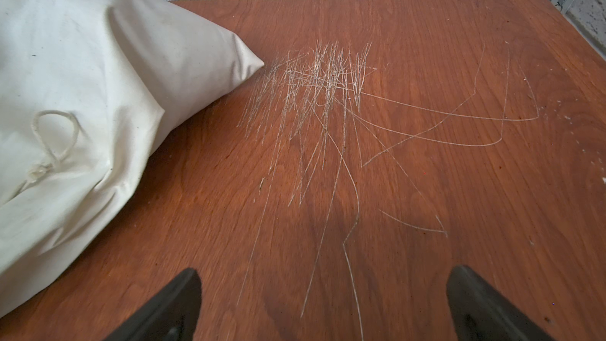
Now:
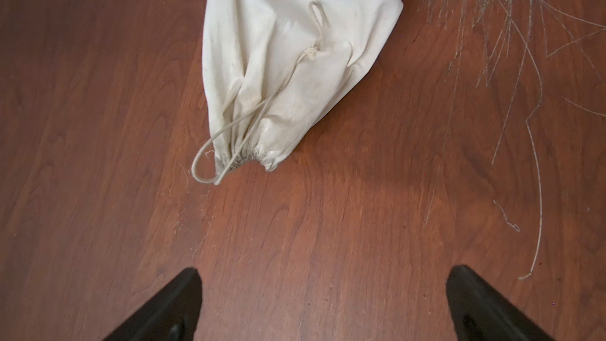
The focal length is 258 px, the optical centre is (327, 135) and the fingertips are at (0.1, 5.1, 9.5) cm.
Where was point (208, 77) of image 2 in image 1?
out of view
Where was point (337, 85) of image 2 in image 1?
[60, 216]
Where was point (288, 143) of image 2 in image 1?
out of view
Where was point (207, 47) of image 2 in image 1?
out of view
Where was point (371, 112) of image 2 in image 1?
[153, 251]
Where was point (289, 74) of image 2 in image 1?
[1, 205]
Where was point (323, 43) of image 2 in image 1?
[72, 160]
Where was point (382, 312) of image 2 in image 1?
out of view
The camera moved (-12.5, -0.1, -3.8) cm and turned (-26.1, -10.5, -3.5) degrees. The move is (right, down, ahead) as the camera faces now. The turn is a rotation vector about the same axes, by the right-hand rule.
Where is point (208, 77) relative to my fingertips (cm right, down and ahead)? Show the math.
In image 1: out of view, so can't triangulate
Depth by eye: about 20.1 cm
Right of the camera: about -9.2 cm
Down from the camera: about -4.2 cm
From the fingertips = (right, down, depth) - fingertips = (-9.2, -4.2, 20.1) - (0.1, 5.1, 9.5) = (-9.3, -9.3, 10.6) cm
Is that point where the fingertips would close? no
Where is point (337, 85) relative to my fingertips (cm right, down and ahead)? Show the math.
In image 1: (60, 216)
Lens distortion: small
With the camera's turn undone = (60, 216) rotated by (26.1, 10.5, 3.5) degrees = (146, 80)
Shift in x = 146 - 337 = -191 px
Pixels from centre = 146 - 327 = -181 px
Depth = (focal length * move right - pixels from centre * move ahead) / shift = (258 * (-12.5) - (-181) * (-3.8)) / (-191) = (-3225 - 687.8) / (-191) = -3912.8 / (-191) = 20.5 cm
Right of the camera: about 0.8 cm
Down from the camera: about -3.7 cm
From the fingertips = (right, down, depth) - fingertips = (0.8, -3.7, 20.5) - (0.1, 5.1, 9.5) = (0.7, -8.8, 11.0) cm
Is that point where the fingertips would close? no
